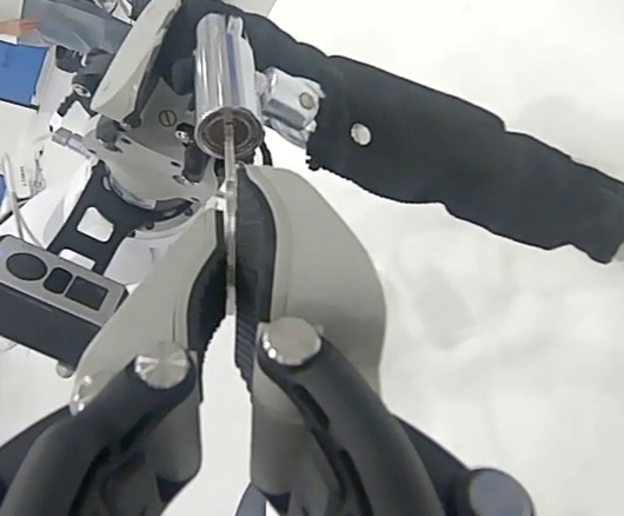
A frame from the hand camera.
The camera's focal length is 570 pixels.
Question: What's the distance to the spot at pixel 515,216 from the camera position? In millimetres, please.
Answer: 270 mm

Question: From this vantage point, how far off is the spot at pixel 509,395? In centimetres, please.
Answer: 35.4 cm

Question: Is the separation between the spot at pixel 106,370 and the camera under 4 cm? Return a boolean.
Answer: false

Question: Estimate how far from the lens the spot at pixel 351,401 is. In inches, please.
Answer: 3.3 in

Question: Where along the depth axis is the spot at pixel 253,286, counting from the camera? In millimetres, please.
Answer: 110 mm

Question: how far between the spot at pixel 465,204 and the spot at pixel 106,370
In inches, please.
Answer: 8.0 in

